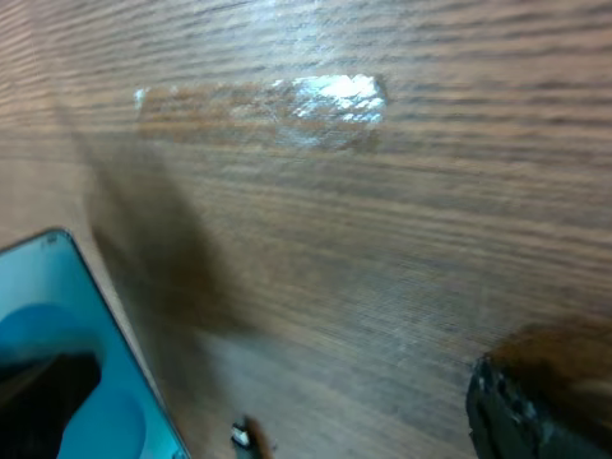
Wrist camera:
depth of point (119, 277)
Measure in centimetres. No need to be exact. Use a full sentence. The depth of point (119, 277) is 19 centimetres.
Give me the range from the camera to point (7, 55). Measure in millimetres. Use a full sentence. The depth of point (7, 55) is 181 millimetres.
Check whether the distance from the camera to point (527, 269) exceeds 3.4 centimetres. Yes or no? Yes
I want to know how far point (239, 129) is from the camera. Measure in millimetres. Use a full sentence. The camera sees point (239, 129) at a depth of 115 millimetres.
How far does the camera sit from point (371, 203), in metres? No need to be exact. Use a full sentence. The estimated depth of point (371, 203) from the camera is 0.10 metres.
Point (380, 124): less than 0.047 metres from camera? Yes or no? No
